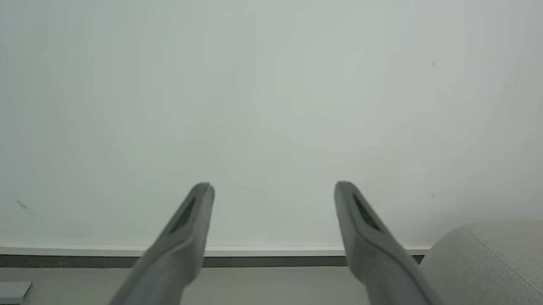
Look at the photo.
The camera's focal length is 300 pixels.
Q: If I'm looking through this camera, how far away is the spot at <357, 161>? Tell me briefly.
A: Maybe 74.3 centimetres.
Q: How far do you reckon the seat near <520, 290> is from the spot at <386, 203>? Tell me briefly.
A: It's about 38.0 centimetres.
Q: What's the 3D distance the spot at <530, 284> to the spot at <221, 174>? Tell me briefly.
A: My estimate is 59.8 centimetres.
Q: Let me know whether the seat near <520, 290> is farther from the camera than 20 centimetres. True or false?
A: true
Q: Does the gap between the lens and the spot at <140, 242> exceed 33 centimetres? True or false?
A: true
Q: How far is the spot at <530, 284> from where the picture was taken? Tell me briefly.
A: 44.8 centimetres from the camera.
Q: The spot at <386, 203> vs the spot at <144, 50>: is the first one nearer the camera? True or false?
A: false
